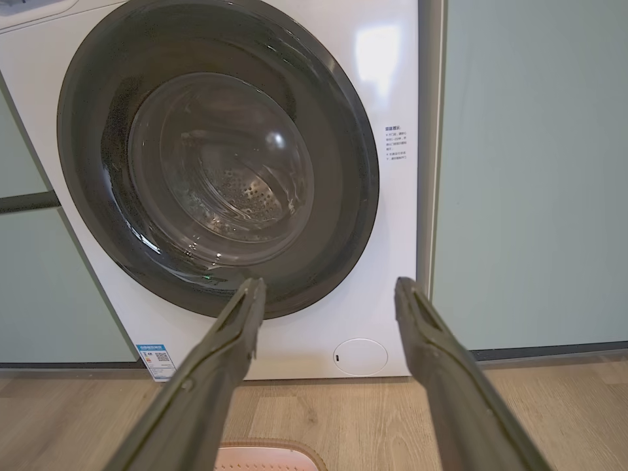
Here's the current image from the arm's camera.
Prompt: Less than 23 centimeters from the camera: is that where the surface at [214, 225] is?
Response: nope

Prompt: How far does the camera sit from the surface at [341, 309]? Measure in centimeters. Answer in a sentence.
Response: In camera coordinates, the surface at [341, 309] has a depth of 61.0 centimeters.

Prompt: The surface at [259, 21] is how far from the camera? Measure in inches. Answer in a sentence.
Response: The camera sees the surface at [259, 21] at a depth of 15.9 inches.

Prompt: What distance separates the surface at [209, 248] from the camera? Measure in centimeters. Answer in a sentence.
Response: The estimated depth of the surface at [209, 248] from the camera is 58.7 centimeters.

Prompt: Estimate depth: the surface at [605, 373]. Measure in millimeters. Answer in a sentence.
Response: Looking through the camera, the surface at [605, 373] is about 650 millimeters away.

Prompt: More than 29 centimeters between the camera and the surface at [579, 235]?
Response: yep

